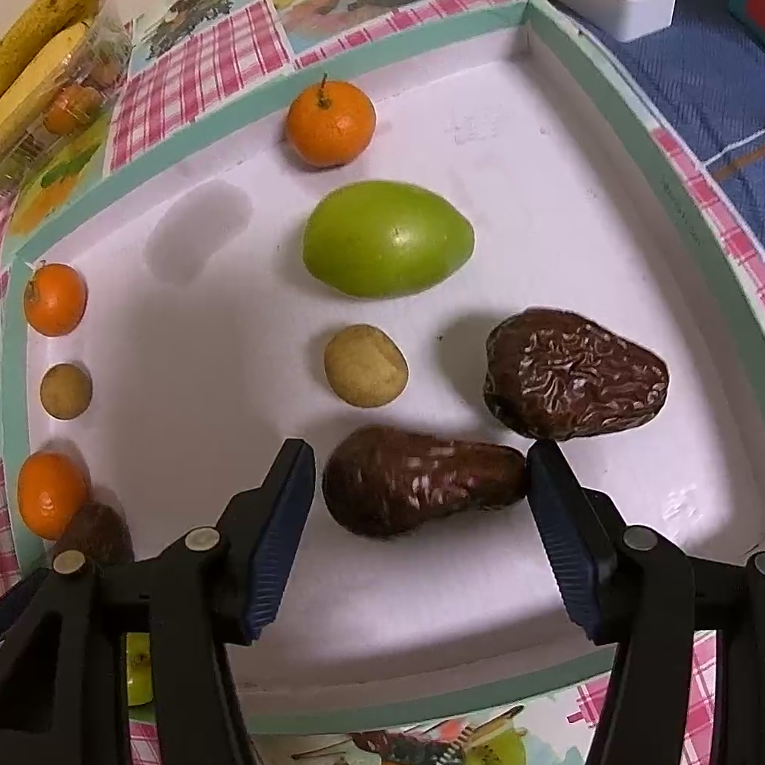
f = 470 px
Pushing the dark wrinkled fruit at 560,375 to the white power strip moves it, in depth from the camera, farther
the depth move for the tray at 205,330 to reach the dark wrinkled fruit at 560,375, relative to the camera, is closer
Sliding the white power strip over to the tray at 205,330 would move it in the image in this vertical direction: down.
To reach the green fruit at 374,237, the tray at 205,330 would have to move horizontally in the image, toward the right.
In this picture, the white power strip is positioned, with respect to the tray at 205,330, to the right.
Relative to the tray at 205,330, the dark wrinkled fruit at 560,375 is on the right in the image.
For the green fruit at 374,237 versus the dark wrinkled fruit at 560,375 in the camera frame, the vertical direction is up.
